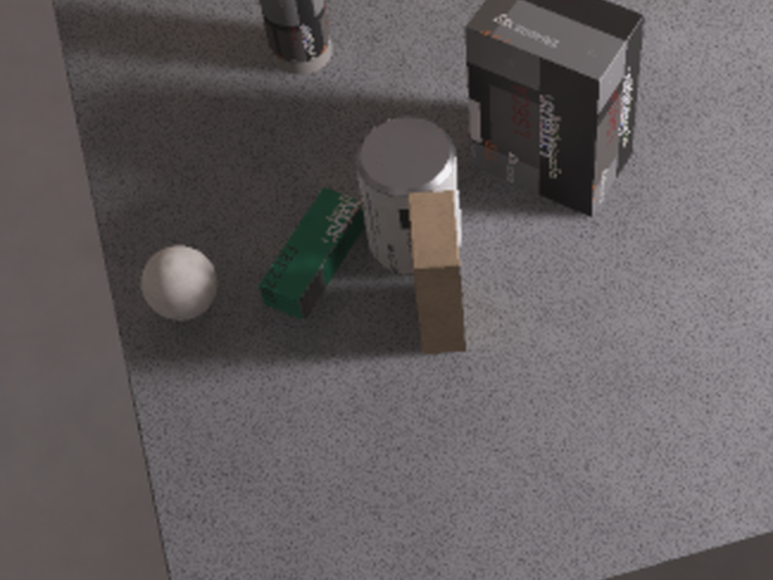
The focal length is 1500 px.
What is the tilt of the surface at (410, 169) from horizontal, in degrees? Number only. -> 0
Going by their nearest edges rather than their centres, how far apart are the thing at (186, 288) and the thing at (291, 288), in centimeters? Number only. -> 3.2
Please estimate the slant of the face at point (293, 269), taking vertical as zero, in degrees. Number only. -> 90
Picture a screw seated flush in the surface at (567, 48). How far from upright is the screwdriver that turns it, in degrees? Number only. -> 0
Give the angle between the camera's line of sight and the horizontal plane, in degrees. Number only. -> 56
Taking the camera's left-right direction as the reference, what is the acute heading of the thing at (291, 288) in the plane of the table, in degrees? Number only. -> 62
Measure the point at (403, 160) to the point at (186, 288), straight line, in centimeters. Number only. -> 18.9
